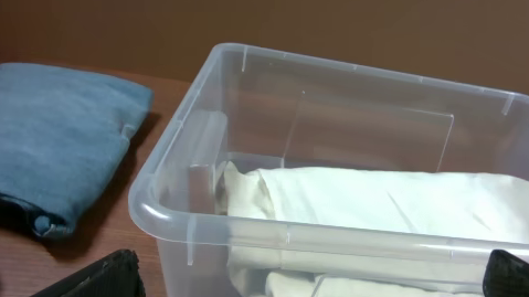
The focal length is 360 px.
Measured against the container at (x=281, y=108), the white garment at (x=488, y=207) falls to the right in the image.
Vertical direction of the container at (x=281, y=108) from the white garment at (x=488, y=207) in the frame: up
